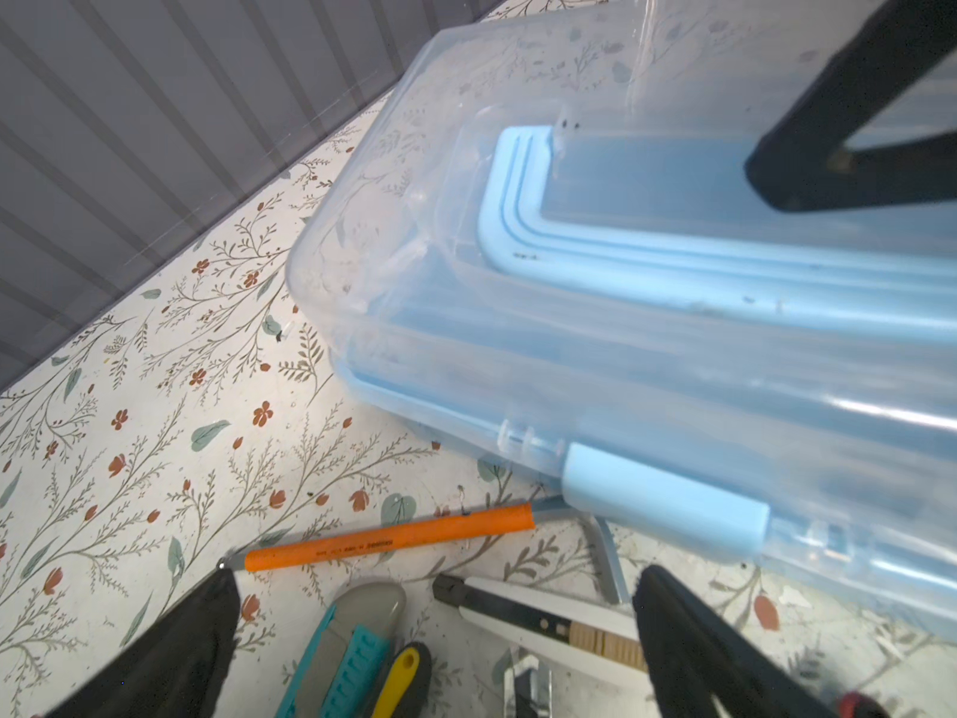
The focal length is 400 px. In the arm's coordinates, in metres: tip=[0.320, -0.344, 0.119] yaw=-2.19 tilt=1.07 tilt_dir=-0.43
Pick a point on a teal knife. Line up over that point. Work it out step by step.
Teal knife: at (353, 653)
Where the gripper would land: (506, 611)
Offset right in the picture ≈ -0.068 m
Offset up in the picture ≈ -0.013 m
Picture right, in the arm's axes = (cos(yaw), sin(yaw)) = (cos(-2.19), sin(-2.19)) = (-0.580, -0.814)
Picture up, in the arm's axes = (-sin(yaw), cos(yaw)) = (0.814, -0.580)
Move = offset right × picture right + offset up × picture up = -0.068 × (-0.580, -0.814) + (-0.013) × (0.814, -0.580) = (0.029, 0.063) m
Goal = tip + move = (0.320, -0.344) + (0.029, 0.063) = (0.349, -0.281) m
Length of the move = √(0.029² + 0.063²) = 0.069 m
Already lined up (within 0.02 m)? 0.069 ≥ 0.02, so no
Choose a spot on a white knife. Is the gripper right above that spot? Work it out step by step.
White knife: at (533, 615)
Where the gripper would land: (506, 611)
Offset right in the picture ≈ 0.012 m
Offset up in the picture ≈ -0.001 m
Picture right, in the arm's axes = (cos(yaw), sin(yaw)) = (cos(-2.19), sin(-2.19)) = (-0.580, -0.814)
Picture up, in the arm's axes = (-sin(yaw), cos(yaw)) = (0.814, -0.580)
Move = offset right × picture right + offset up × picture up = 0.012 × (-0.580, -0.814) + (-0.001) × (0.814, -0.580) = (-0.008, -0.009) m
Goal = tip + move = (0.320, -0.344) + (-0.008, -0.009) = (0.312, -0.353) m
Length of the move = √((-0.008)² + (-0.009)²) = 0.012 m
Lined up (within 0.02 m)? 0.012 < 0.02, so yes
